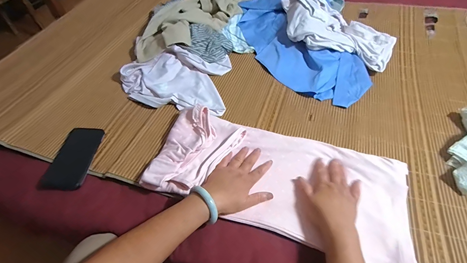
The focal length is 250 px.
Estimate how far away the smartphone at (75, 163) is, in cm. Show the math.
Opposite edges: (94, 128), (55, 189)
Actual span parallel to the image plane ~ 16.5 cm
Span in pixels = sqrt((94 - 55)**2 + (189 - 128)**2) = 72 px
Distance from the camera = focal length * actual span / span in pixels = 250 * 16.5 / 72 = 57.3 cm
